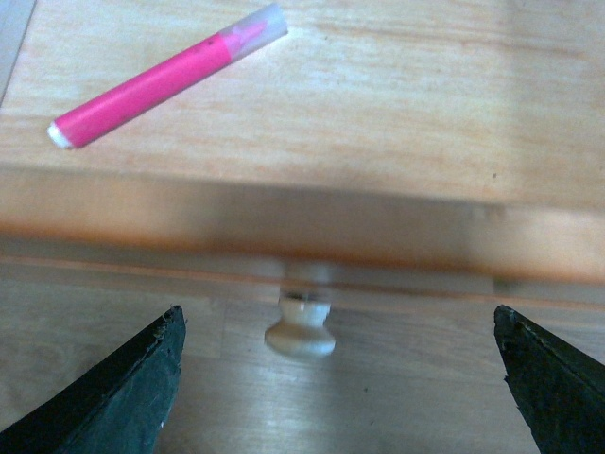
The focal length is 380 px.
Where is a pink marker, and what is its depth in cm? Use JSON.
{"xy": [165, 77], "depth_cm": 17.9}
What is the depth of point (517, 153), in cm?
17.9
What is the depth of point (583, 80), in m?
0.189
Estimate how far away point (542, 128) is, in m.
0.183
